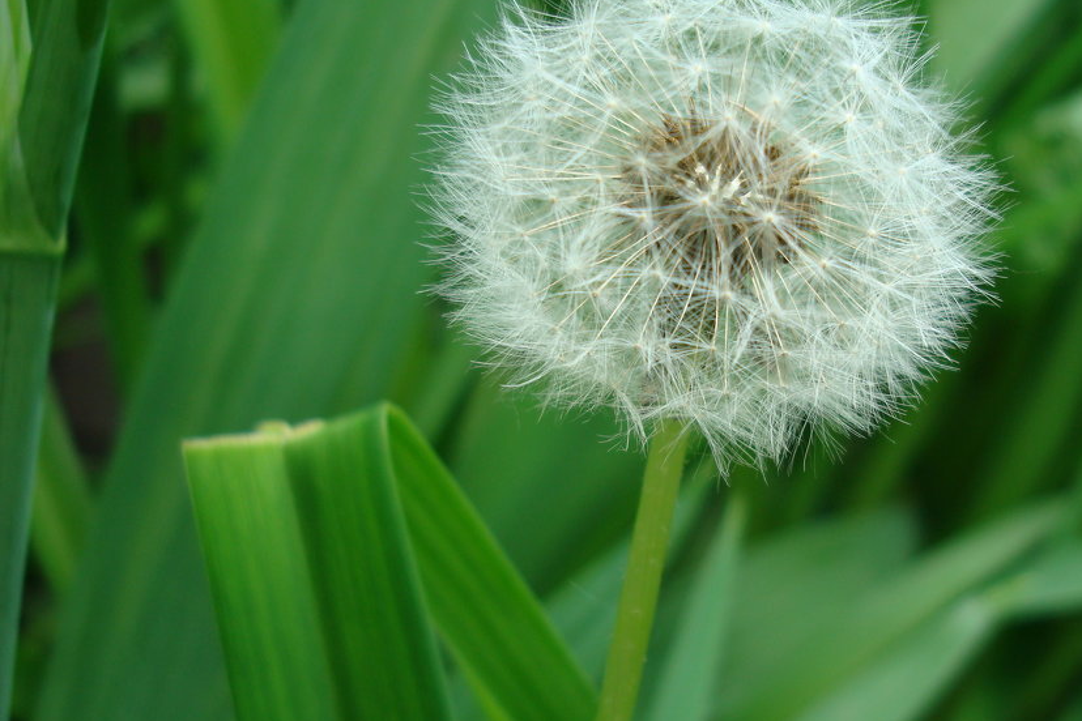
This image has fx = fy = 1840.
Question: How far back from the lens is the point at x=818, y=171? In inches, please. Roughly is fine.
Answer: 6

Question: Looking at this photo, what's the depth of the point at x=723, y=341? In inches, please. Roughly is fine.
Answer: 6

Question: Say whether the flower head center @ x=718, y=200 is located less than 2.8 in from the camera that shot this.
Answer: No.

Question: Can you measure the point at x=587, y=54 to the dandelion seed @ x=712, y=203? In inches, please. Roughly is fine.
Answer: 1

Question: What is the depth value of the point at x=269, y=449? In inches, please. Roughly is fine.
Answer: 6

